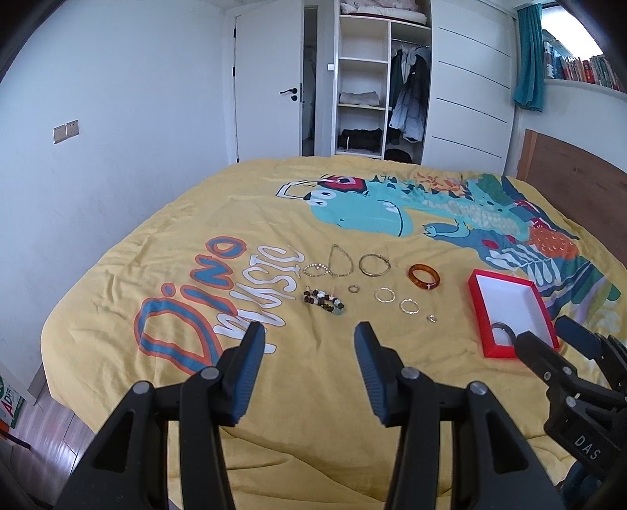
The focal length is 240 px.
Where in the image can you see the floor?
(47, 416)

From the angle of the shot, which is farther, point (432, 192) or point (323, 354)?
point (432, 192)

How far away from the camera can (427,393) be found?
2.56 inches

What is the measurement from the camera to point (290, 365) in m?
0.321

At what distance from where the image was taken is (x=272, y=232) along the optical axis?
605 mm

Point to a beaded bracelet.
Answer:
[323,301]

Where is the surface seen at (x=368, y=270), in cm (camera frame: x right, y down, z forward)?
(12.5, 1.3, 51.2)

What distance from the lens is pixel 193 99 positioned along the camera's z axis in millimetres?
1519

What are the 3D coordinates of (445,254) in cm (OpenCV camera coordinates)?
(34.9, -2.6, 55.4)

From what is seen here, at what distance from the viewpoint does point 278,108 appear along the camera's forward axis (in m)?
1.727

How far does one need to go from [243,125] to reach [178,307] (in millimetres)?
2229

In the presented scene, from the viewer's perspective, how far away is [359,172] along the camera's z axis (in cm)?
105.0

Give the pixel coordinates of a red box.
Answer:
(479, 310)

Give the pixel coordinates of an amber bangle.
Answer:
(423, 275)

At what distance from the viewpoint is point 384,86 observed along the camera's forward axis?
138.1 cm

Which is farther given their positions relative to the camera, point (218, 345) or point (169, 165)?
point (169, 165)

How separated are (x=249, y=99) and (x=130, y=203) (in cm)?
143.7

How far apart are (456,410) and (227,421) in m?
0.078

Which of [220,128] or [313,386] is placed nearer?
[313,386]

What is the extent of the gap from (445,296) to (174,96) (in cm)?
209.7

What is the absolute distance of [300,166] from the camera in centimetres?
116.0
